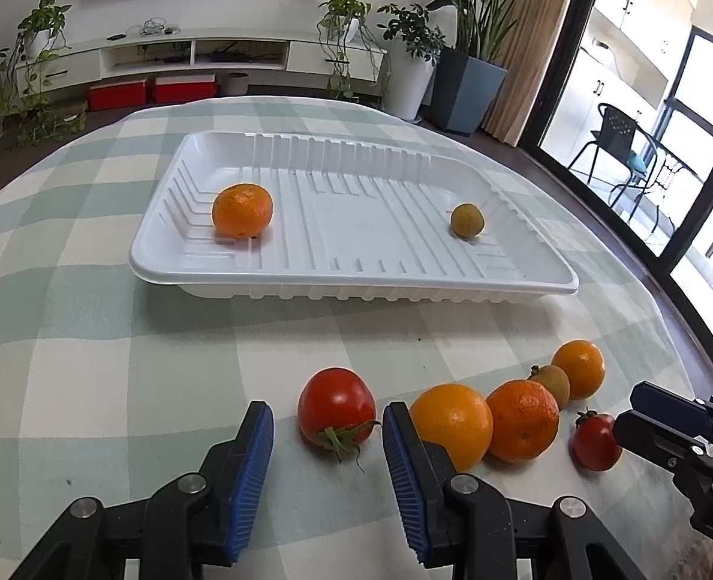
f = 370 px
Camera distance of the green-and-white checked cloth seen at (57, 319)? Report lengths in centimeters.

15.7cm.

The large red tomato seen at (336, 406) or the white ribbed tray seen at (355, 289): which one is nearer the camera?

The large red tomato.

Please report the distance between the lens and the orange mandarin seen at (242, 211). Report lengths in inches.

8.6in.

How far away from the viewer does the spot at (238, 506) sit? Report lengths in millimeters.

70mm.

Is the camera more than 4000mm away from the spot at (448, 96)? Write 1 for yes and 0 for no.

0

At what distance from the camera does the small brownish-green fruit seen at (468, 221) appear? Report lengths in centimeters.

29.3cm.

